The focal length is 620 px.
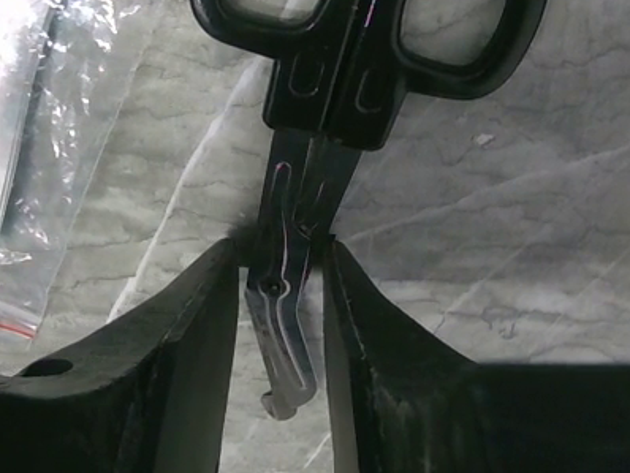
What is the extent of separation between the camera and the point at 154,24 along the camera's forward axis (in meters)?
0.12

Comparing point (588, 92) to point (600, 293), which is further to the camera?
point (600, 293)

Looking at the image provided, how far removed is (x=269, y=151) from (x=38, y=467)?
9.1 centimetres

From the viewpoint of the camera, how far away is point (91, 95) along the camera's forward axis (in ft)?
0.41

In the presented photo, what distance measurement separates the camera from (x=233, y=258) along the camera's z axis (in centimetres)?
14.0

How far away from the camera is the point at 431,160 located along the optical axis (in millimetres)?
133

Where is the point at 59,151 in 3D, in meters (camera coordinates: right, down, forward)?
(-0.057, -0.019, 0.135)

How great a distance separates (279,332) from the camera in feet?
0.54

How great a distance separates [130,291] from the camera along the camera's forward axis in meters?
0.16

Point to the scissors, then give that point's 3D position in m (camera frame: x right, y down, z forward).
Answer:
(333, 98), at (0.004, -0.027, 0.120)

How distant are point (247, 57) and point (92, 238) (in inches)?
2.50

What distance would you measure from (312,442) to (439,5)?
14.3 centimetres

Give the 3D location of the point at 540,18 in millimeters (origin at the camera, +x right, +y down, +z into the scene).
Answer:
(40, -39, 109)

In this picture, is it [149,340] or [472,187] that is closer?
[149,340]

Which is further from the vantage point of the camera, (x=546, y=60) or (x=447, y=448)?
(x=546, y=60)

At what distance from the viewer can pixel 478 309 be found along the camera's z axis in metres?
0.16

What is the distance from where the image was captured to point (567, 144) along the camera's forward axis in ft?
0.42

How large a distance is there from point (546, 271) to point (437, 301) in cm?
2.7
